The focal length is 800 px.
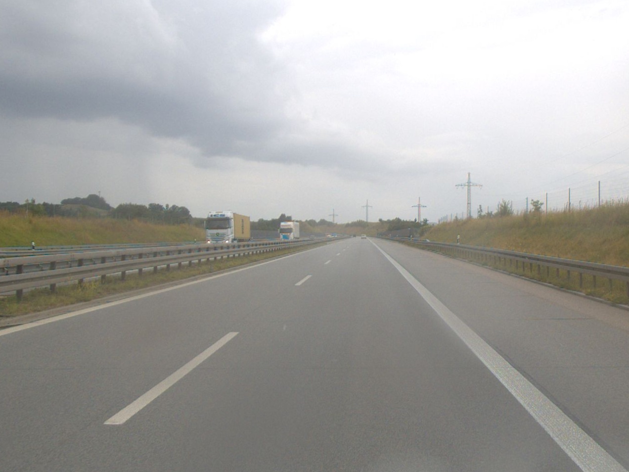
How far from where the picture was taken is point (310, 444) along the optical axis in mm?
5955

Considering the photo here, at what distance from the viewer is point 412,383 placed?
826 cm

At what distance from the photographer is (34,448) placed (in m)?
6.02

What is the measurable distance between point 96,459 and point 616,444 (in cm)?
370

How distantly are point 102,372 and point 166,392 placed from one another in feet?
5.19

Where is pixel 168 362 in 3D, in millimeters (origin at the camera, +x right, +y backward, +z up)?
(-1750, -9834, -1454)

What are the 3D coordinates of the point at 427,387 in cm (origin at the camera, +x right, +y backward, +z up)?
(114, -797, -145)

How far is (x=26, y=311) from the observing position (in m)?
16.4

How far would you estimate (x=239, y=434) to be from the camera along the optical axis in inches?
248

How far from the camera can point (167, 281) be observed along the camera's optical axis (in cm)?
2759

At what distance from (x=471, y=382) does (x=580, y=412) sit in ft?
5.50

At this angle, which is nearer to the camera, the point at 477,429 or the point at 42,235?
the point at 477,429

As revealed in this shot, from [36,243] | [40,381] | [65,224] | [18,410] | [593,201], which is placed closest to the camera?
[18,410]

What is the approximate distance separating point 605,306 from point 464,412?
11782 millimetres

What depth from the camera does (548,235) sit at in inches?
1451

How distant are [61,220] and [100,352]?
66.3 metres

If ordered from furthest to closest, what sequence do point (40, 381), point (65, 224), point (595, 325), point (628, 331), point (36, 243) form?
point (65, 224) > point (36, 243) > point (595, 325) > point (628, 331) > point (40, 381)

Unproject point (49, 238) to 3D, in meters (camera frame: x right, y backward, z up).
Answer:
(-21.28, -66.42, -0.15)

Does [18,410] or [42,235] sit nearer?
[18,410]

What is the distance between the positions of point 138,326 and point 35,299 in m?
6.19

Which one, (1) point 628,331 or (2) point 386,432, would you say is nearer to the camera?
(2) point 386,432

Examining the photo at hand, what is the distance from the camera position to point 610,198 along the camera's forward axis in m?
34.8

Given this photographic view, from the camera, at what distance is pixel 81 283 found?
22.1 metres
